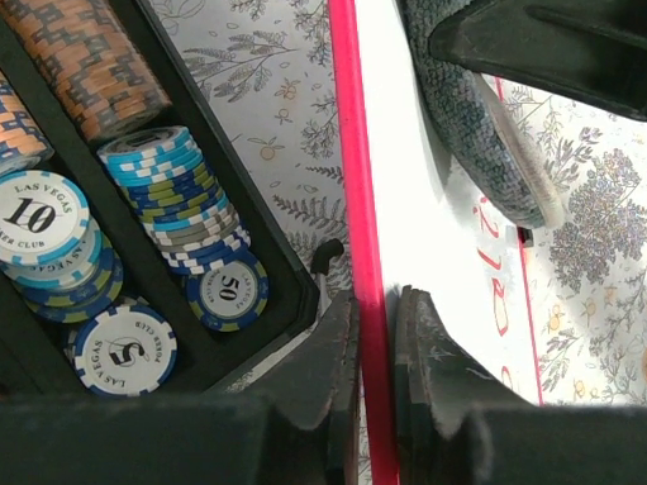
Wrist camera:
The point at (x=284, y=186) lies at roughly 33.3 cm from the camera.
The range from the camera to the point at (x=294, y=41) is 34.2 cm.
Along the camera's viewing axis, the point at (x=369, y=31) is 14.4 cm out.
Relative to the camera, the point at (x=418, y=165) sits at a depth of 17.4 cm.
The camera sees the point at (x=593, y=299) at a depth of 44.3 cm.
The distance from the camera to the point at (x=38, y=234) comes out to 22.8 cm.
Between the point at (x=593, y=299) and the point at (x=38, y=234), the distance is 40.8 cm.
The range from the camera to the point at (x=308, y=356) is 9.4 cm.
